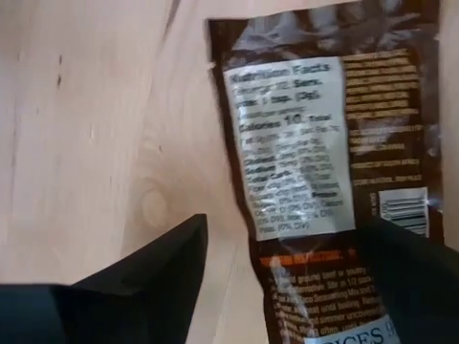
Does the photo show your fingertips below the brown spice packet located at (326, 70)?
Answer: yes
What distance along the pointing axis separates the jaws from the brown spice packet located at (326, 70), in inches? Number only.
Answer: 0.6
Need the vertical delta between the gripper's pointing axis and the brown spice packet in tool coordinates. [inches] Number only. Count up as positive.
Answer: +2.1
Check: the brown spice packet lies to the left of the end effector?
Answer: no
